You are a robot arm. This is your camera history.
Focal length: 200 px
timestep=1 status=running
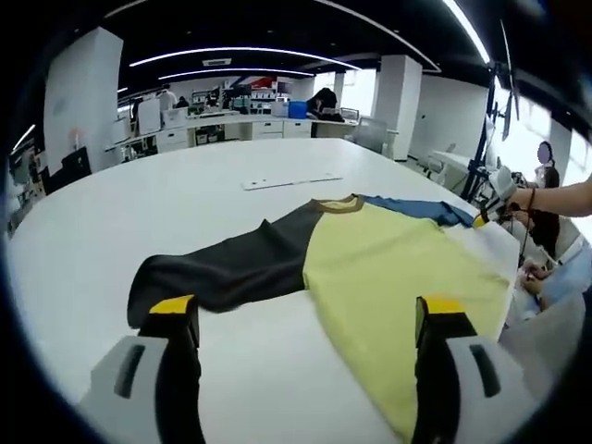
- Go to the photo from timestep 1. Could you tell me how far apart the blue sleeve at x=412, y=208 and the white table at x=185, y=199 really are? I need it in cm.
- It's about 55.7 centimeters.
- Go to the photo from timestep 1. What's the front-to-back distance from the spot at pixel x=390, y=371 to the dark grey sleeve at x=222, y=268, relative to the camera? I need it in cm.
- Just about 9.6 centimeters.
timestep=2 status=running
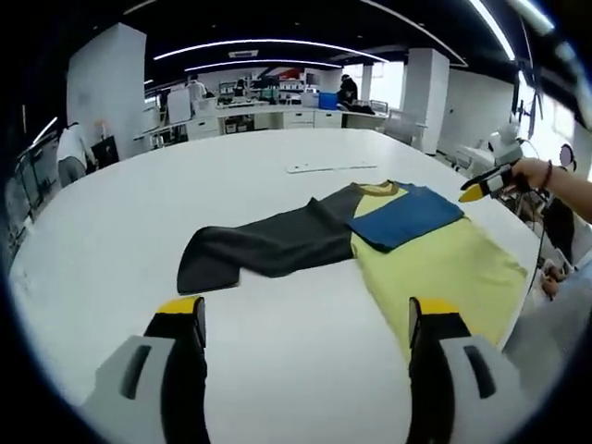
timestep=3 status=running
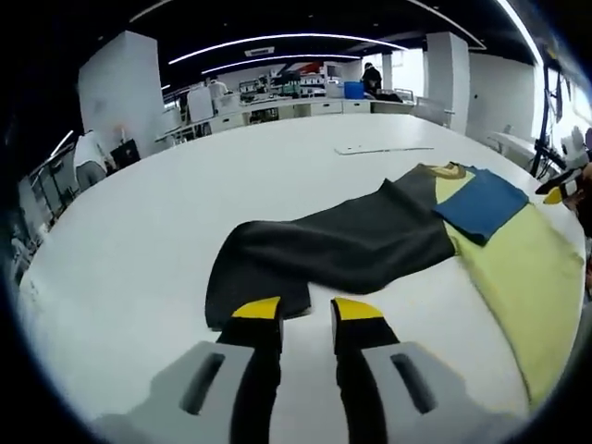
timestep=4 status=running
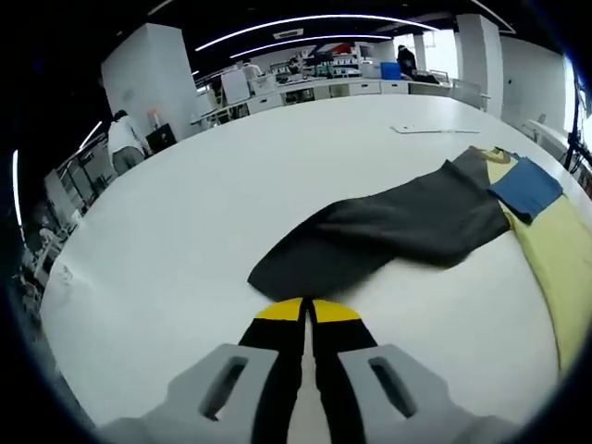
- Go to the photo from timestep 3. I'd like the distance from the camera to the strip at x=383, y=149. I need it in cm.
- Somewhere near 42.1 centimeters.
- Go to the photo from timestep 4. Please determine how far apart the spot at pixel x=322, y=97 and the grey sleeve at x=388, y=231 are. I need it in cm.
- About 476.7 centimeters.
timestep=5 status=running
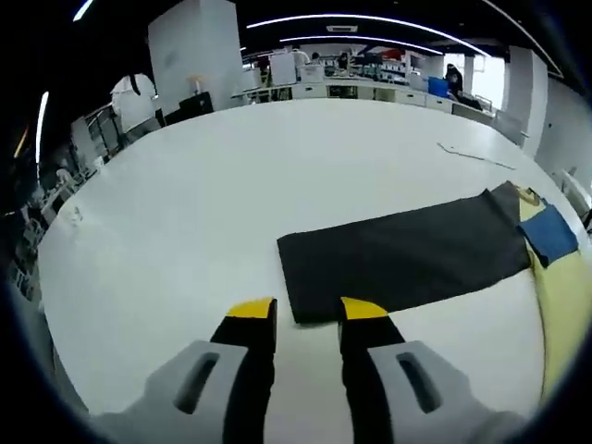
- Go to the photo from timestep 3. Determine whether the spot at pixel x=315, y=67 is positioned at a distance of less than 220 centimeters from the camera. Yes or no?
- no
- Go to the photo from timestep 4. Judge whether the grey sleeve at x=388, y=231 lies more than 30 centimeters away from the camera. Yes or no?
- no
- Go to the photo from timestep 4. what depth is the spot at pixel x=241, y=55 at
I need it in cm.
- Roughly 429.2 centimeters.
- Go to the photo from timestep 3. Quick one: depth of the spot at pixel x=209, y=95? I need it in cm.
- That's 168.0 centimeters.
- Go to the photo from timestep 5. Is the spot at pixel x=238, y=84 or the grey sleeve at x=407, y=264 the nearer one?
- The nearer one is the grey sleeve at x=407, y=264.
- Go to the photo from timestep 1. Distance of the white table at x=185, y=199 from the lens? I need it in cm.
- Roughly 39.8 centimeters from the viewpoint.
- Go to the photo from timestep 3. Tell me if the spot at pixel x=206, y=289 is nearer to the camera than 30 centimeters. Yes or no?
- yes
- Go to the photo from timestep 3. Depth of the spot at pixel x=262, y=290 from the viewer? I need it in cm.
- Maybe 15.5 centimeters.
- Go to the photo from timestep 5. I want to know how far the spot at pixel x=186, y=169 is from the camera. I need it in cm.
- That's 34.4 centimeters.
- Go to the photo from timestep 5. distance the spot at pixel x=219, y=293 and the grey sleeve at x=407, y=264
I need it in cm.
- About 16.5 centimeters.
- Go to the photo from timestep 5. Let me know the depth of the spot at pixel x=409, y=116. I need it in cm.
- It's about 56.8 centimeters away.
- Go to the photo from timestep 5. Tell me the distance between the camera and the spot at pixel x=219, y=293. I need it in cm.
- 14.7 centimeters or so.
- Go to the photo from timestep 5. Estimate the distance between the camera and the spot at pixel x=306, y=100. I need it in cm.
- The spot at pixel x=306, y=100 sits about 79.5 centimeters away.
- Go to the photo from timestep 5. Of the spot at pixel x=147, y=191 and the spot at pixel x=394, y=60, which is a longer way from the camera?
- It would be the spot at pixel x=394, y=60.
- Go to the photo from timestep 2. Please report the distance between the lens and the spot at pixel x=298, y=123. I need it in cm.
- Its depth is about 223.9 centimeters.
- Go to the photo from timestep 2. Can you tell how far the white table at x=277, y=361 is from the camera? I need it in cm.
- I'd say 15.1 centimeters.
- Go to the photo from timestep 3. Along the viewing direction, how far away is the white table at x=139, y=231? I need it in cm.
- Looks like 24.2 centimeters.
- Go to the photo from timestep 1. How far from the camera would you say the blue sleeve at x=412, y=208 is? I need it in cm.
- 44.7 centimeters from the camera.
